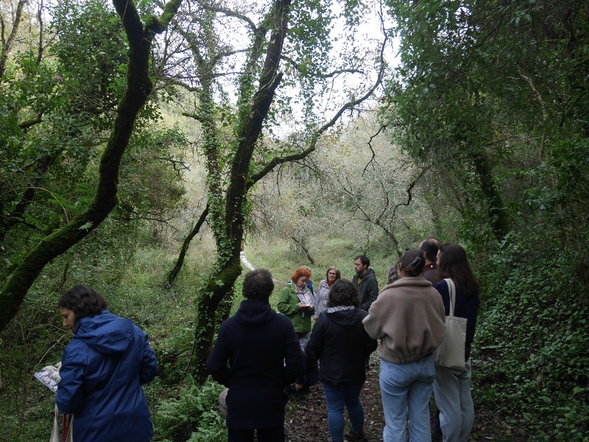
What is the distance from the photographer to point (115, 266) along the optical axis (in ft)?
35.6

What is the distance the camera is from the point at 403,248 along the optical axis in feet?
50.1

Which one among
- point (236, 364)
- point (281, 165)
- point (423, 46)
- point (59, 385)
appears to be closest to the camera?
point (59, 385)

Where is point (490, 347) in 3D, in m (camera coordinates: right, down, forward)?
(2.88, 1.86, 5.97)

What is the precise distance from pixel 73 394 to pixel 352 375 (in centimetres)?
220

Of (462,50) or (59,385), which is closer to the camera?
(59,385)

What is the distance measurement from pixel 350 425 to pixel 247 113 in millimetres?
4590

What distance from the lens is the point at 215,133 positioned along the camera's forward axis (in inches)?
350

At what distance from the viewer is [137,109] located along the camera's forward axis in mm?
4766

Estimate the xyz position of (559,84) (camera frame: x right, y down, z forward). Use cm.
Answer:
(360, -185, 553)

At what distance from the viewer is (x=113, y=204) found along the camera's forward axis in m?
5.18

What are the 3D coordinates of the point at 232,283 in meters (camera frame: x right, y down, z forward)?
(-0.96, 0.96, 6.27)

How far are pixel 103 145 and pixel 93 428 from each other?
9607 millimetres

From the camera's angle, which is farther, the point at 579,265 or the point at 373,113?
the point at 373,113

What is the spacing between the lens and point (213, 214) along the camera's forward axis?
22.7ft

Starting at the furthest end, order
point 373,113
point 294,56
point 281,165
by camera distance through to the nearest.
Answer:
1. point 373,113
2. point 281,165
3. point 294,56

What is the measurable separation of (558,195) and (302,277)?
10.7 feet

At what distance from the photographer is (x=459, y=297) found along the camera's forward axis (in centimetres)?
354

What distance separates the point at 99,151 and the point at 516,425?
8847 mm

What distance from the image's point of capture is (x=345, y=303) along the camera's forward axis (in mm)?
3682

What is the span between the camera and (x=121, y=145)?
4.93 metres

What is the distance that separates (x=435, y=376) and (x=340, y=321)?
0.88 meters

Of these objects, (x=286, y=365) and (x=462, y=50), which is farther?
(x=462, y=50)
